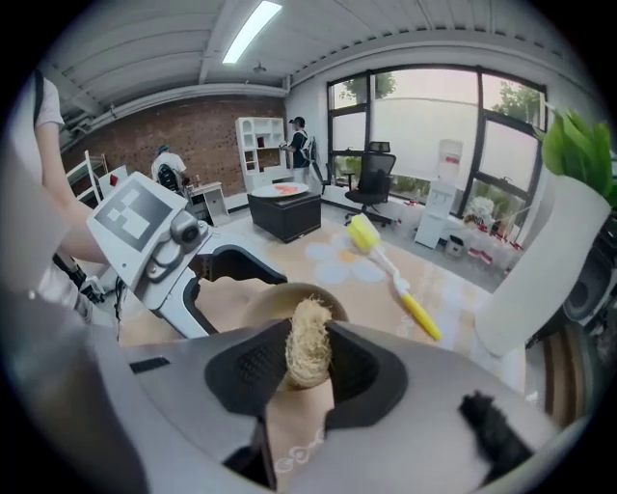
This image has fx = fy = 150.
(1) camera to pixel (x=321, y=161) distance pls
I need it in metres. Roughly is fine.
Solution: 2.90
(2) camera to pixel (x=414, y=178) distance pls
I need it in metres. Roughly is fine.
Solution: 1.94
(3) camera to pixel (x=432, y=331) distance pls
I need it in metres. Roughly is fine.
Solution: 0.15
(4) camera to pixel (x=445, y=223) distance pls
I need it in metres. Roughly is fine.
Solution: 1.53
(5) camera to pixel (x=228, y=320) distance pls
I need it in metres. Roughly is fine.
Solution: 0.19
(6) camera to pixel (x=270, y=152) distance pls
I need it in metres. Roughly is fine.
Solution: 2.91
